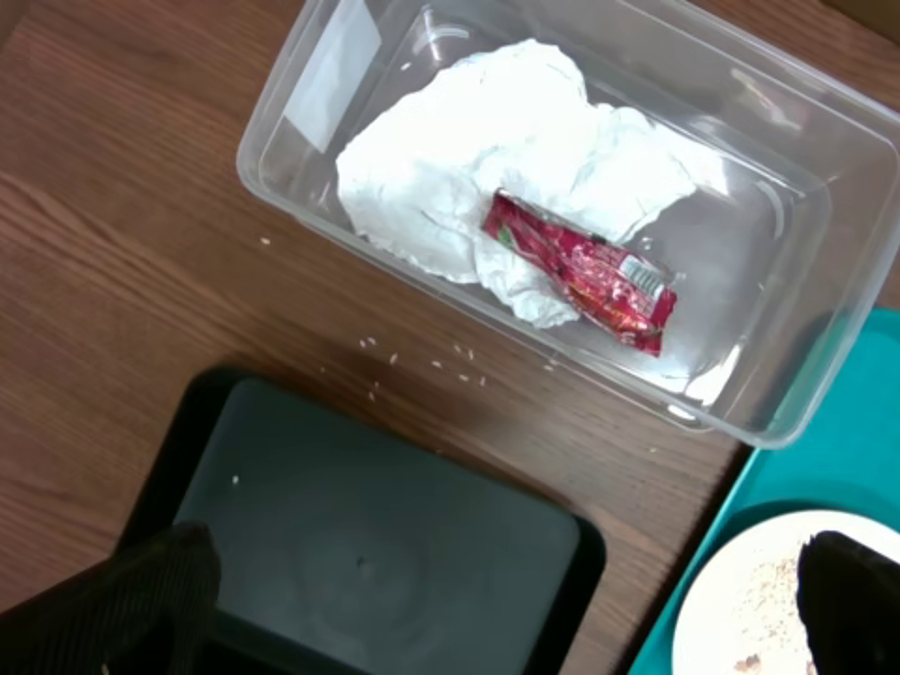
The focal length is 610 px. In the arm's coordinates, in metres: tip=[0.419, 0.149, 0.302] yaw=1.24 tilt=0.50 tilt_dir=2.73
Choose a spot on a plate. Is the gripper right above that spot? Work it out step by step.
Plate: at (728, 645)
Spot straight below the gripper: (490, 411)
Gap right in the picture ≈ 0.155 m
Gap up in the picture ≈ -0.150 m
Picture right, in the arm's axes = (cos(yaw), sin(yaw)) = (cos(1.24), sin(1.24)) = (0.325, 0.946)
Picture up, in the arm's axes = (-sin(yaw), cos(yaw)) = (-0.946, 0.325)
Move = gap right × picture right + gap up × picture up = 0.155 × (0.325, 0.946) + (-0.150) × (-0.946, 0.325) = (0.192, 0.098) m
New position = tip + move = (0.419, 0.149) + (0.192, 0.098) = (0.611, 0.247) m
Length of the move = √(0.192² + 0.098²) = 0.216 m
Lined up (within 0.02 m)? 0.216 ≥ 0.02, so no
